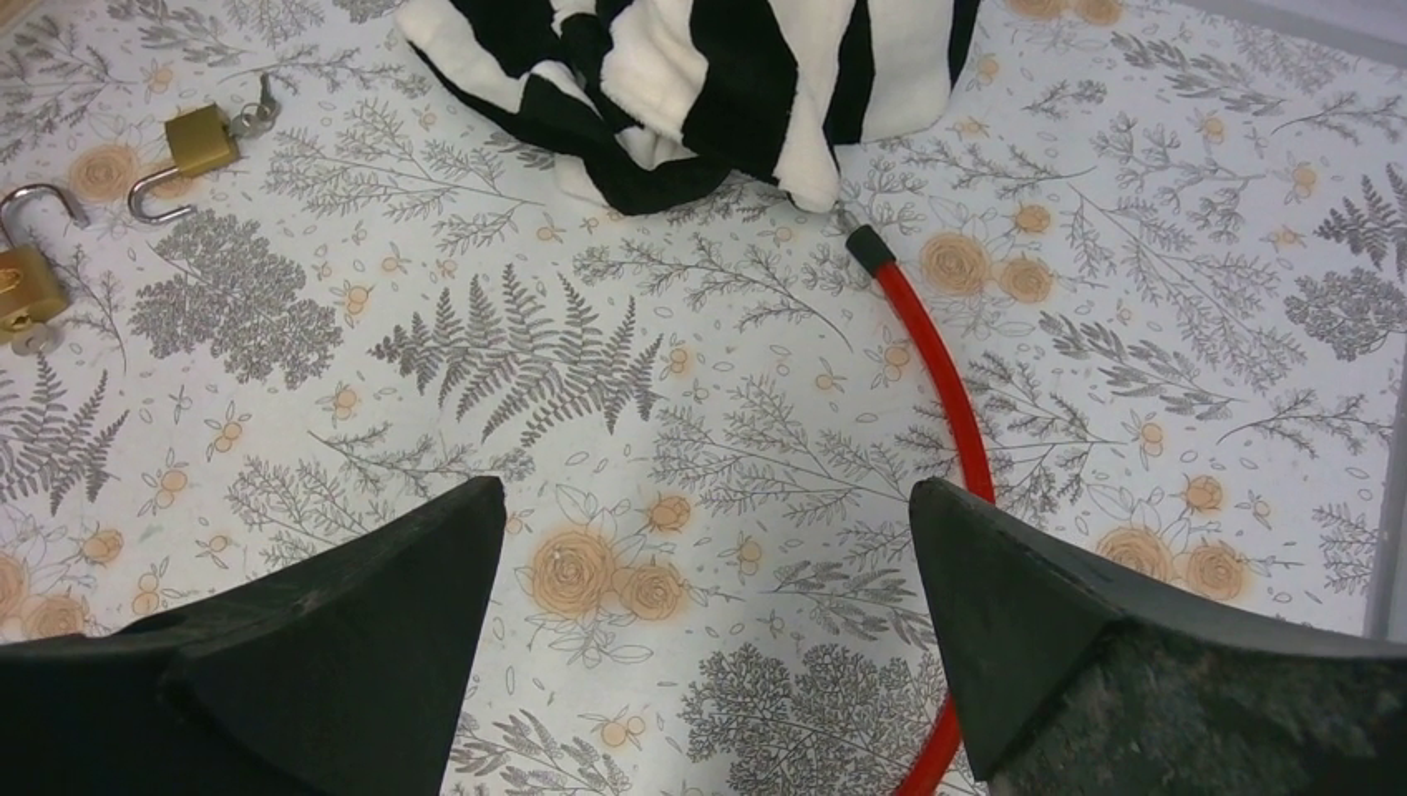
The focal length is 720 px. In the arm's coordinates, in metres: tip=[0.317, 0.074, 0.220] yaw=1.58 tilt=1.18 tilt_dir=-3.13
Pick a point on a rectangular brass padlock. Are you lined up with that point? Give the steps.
Rectangular brass padlock: pixel (32, 291)
Spot straight below the gripper: (713, 572)
Error right in the image ~ -0.364 m
Error up in the image ~ 0.145 m
Image right, in the arm's axes = (cos(yaw), sin(yaw)) = (cos(1.58), sin(1.58)) = (-0.009, 1.000)
Image up, in the arm's axes = (-sin(yaw), cos(yaw)) = (-1.000, -0.009)
Move = error right * image right + error up * image up = -0.364 * (-0.009, 1.000) + 0.145 * (-1.000, -0.009) = (-0.142, -0.365) m
Goal = tip + move = (0.317, 0.074) + (-0.142, -0.365) = (0.175, -0.291) m
Length of the move = sqrt((-0.142)**2 + (-0.365)**2) = 0.392 m
Lined up (within 0.02 m)? 0.392 >= 0.02, so no
